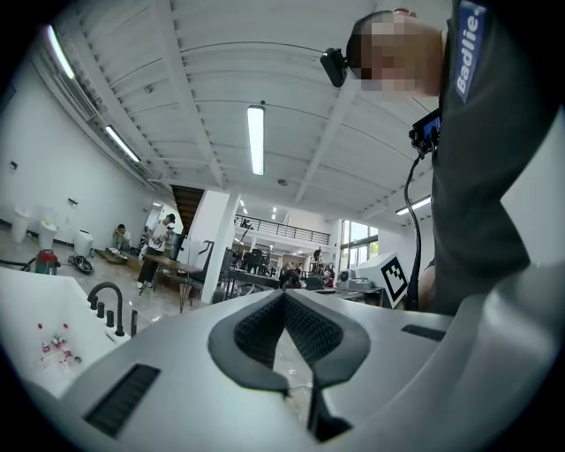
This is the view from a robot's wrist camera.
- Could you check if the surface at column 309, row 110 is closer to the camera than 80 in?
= yes
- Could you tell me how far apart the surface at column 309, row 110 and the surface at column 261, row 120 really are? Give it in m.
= 0.622
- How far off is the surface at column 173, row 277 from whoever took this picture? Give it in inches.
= 96.8
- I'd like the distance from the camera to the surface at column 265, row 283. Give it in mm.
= 2692
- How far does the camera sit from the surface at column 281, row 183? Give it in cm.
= 237.6
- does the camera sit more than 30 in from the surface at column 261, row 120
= yes
